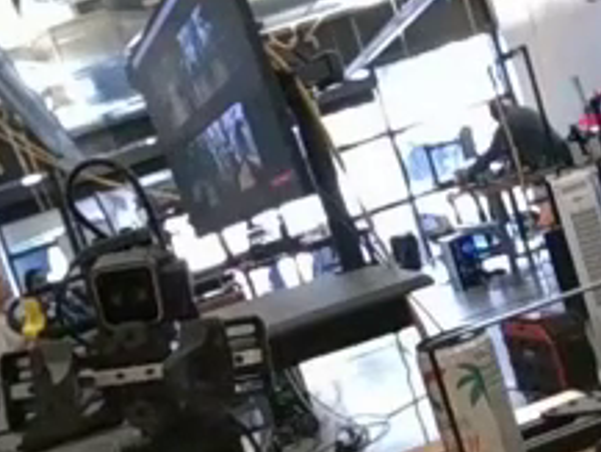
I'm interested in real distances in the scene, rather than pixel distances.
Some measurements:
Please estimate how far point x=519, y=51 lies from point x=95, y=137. 8.1 ft
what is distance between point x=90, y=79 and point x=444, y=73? 6.7 ft
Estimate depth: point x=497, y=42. 17.5 ft
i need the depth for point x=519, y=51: 17.5 ft
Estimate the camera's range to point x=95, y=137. 17.1 ft
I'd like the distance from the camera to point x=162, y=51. 4.8 ft
